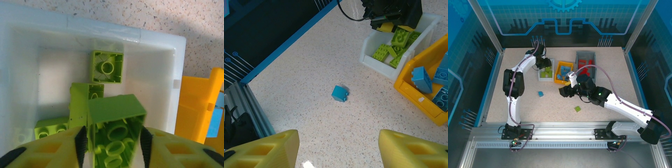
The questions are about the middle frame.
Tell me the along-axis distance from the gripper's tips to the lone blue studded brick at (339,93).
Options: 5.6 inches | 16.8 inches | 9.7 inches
9.7 inches
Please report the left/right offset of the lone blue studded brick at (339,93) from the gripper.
0.2 inches right
